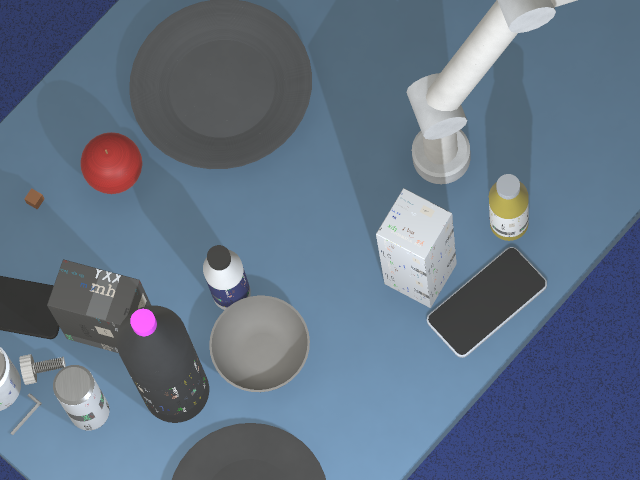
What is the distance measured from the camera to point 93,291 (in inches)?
130.85

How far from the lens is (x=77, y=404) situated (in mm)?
3299

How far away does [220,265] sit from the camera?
10.894ft

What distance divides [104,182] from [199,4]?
0.298 metres

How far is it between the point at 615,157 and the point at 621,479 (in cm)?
68.8

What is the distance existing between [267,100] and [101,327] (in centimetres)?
41.9

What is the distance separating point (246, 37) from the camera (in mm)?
3580

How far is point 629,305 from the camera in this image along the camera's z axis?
13.353ft

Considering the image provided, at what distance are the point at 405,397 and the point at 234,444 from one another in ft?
0.758

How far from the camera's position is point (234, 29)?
3.583 m

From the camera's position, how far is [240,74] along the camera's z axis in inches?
140.36

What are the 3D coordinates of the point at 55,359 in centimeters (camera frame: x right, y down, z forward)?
(-34.8, 15.7, 343.5)

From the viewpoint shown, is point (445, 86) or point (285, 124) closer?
point (445, 86)

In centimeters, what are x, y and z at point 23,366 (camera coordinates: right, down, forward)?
(-38.8, 16.6, 341.8)

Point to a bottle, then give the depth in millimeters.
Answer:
(225, 276), 3346 millimeters

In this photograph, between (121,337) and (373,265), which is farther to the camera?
(373,265)

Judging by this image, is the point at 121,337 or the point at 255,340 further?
the point at 255,340

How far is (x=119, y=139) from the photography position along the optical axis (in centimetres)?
347.7
